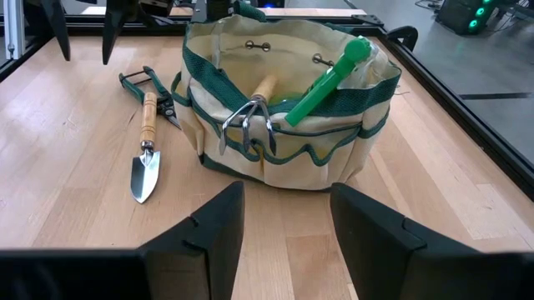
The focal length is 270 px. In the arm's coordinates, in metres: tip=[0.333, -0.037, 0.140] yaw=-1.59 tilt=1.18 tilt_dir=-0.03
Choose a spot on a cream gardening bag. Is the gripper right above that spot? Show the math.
Cream gardening bag: pixel (284, 125)
Where the gripper would land: below the picture
Offset right in the picture ≈ 0.005 m
Offset up in the picture ≈ 0.103 m
Picture right, in the arm's axes = (cos(yaw), sin(yaw)) = (cos(-1.59), sin(-1.59)) = (-0.019, -1.000)
Picture up, in the arm's axes = (-sin(yaw), cos(yaw)) = (1.000, -0.019)
Move = offset right * picture right + offset up * picture up = 0.005 * (-0.019, -1.000) + 0.103 * (1.000, -0.019) = (0.103, -0.007) m
Goal = tip + move = (0.333, -0.037) + (0.103, -0.007) = (0.436, -0.044) m
Distance to move = sqrt(0.103^2 + (-0.007)^2) = 0.103 m
Lined up (within 0.02 m)? 0.103 >= 0.02, so no
